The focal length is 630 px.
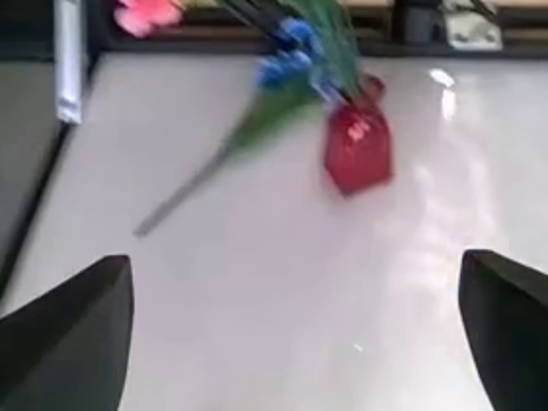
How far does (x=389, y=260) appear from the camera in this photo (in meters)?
0.554

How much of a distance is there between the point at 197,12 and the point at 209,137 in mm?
191

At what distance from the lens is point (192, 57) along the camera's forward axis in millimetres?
722

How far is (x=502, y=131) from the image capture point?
627mm

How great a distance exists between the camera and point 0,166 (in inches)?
25.89

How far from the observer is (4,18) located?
2.540 feet

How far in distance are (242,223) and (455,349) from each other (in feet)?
0.690

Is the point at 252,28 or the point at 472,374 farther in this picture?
the point at 252,28

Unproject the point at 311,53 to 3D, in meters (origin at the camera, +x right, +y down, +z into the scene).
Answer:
(0.037, -0.159, 0.659)

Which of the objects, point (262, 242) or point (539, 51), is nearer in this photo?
point (262, 242)

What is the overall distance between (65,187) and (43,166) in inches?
1.69

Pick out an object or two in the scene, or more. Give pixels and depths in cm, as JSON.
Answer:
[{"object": "red vase", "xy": [357, 149], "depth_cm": 55.8}]

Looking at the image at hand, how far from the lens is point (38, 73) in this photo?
0.734 meters

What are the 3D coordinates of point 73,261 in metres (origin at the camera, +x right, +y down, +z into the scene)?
(-0.186, 0.052, 0.573)

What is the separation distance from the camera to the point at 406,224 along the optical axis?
0.574 metres

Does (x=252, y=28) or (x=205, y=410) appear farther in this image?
(x=252, y=28)

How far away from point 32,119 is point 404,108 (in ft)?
1.341

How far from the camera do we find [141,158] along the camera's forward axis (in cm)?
63.9
